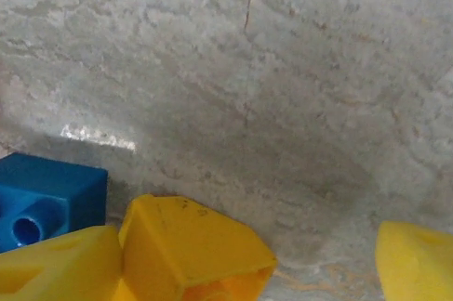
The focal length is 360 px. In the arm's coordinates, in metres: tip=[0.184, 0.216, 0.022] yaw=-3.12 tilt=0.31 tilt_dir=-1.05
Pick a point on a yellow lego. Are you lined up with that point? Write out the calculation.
Yellow lego: pixel (189, 266)
Spot straight below the gripper: (248, 241)
Error right in the image ≈ -0.011 m
Error up in the image ≈ 0.001 m
Image right, in the arm's axes = (cos(yaw), sin(yaw)) = (cos(-3.12), sin(-3.12)) = (-1.000, -0.022)
Image up, in the arm's axes = (-sin(yaw), cos(yaw)) = (0.022, -1.000)
Move = error right · image right + error up · image up = -0.011 · (-1.000, -0.022) + 0.001 · (0.022, -1.000) = (0.011, -0.001) m
Target = tip + move = (0.184, 0.216) + (0.011, -0.001) = (0.195, 0.215) m
Length of the move = √(0.011² + (-0.001)²) = 0.011 m
Lined up (within 0.02 m)? 0.011 < 0.02, so yes
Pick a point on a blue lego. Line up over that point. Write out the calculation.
Blue lego: pixel (24, 202)
Spot straight below the gripper: (248, 241)
Error right in the image ≈ -0.056 m
Error up in the image ≈ 0.012 m
Image right, in the arm's axes = (cos(yaw), sin(yaw)) = (cos(-3.12), sin(-3.12)) = (-1.000, -0.022)
Image up, in the arm's axes = (-sin(yaw), cos(yaw)) = (0.022, -1.000)
Move = error right · image right + error up · image up = -0.056 · (-1.000, -0.022) + 0.012 · (0.022, -1.000) = (0.056, -0.011) m
Target = tip + move = (0.184, 0.216) + (0.056, -0.011) = (0.240, 0.205) m
Length of the move = √(0.056² + (-0.011)²) = 0.057 m
Lined up before moving (within 0.02 m)? 0.057 ≥ 0.02, so no
